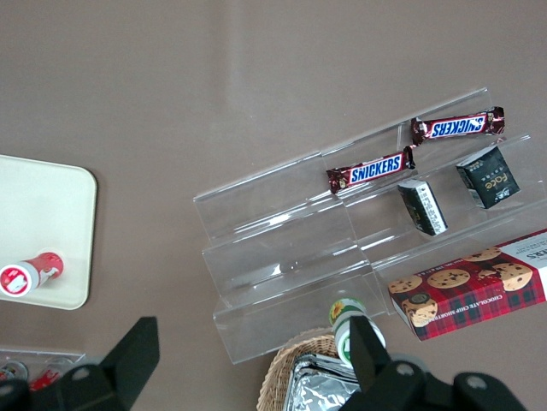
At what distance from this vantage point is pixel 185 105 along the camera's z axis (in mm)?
559

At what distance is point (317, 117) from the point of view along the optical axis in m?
0.561

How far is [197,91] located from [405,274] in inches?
17.80

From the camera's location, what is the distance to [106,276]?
59.4 cm

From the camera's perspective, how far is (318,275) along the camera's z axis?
0.508 metres

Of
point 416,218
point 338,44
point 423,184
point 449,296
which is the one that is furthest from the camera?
point 338,44

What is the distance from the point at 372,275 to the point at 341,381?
0.636ft

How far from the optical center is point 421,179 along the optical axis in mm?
534

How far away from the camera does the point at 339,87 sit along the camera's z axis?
556 mm

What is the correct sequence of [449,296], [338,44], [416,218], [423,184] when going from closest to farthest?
[449,296], [423,184], [416,218], [338,44]

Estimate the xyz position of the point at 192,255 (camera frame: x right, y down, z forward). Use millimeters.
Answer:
(-150, 92, 590)

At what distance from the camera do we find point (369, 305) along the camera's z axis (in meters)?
0.454

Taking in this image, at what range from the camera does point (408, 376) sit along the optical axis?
9.7 cm

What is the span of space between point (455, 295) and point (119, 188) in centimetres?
52.3

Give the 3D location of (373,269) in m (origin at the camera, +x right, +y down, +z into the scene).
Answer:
(0.134, 0.094, 0.479)

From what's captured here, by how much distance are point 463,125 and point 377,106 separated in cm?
13.2

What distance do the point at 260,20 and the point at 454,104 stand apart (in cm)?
34.1

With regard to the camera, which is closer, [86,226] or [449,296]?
[449,296]

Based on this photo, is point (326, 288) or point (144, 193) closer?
point (326, 288)

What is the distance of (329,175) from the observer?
527 millimetres

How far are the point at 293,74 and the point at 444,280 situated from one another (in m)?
0.379

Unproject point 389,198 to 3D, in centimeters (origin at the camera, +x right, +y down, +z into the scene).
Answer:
(18.7, -0.8, 57.5)

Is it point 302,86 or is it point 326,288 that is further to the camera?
point 302,86
